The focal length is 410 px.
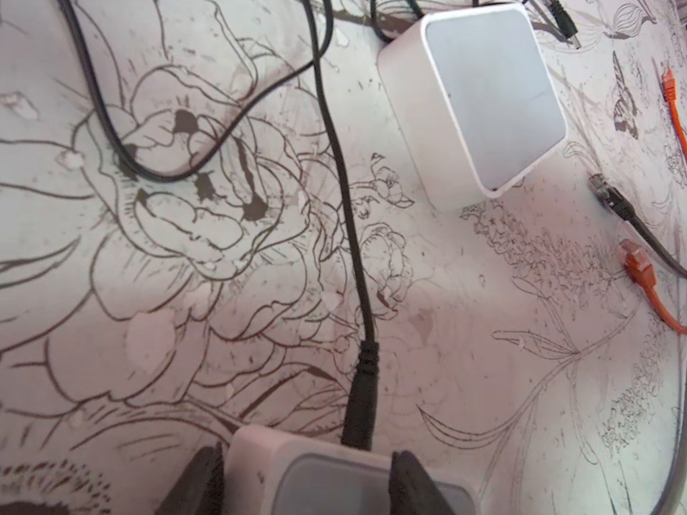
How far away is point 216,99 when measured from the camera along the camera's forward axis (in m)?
0.113

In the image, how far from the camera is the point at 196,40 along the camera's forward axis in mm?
112

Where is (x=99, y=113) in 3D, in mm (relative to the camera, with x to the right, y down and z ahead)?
(-58, -32, 92)

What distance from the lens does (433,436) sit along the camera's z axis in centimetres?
15.1

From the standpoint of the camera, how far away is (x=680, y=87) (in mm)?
570

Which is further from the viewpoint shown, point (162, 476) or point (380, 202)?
point (380, 202)

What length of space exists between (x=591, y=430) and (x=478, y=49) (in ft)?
0.621

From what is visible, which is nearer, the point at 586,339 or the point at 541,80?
the point at 541,80

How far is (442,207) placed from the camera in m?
0.173

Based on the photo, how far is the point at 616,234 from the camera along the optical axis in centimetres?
30.9

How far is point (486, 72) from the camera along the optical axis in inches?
6.86

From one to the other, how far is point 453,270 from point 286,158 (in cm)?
8.6

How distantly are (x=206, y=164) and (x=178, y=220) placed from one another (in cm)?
1.7

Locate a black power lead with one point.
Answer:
(362, 390)

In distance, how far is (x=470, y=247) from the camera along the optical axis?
0.186 metres

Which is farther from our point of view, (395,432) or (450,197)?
(450,197)

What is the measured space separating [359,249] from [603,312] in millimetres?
203

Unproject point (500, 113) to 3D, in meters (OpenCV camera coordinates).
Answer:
(0.064, -0.056, 0.175)
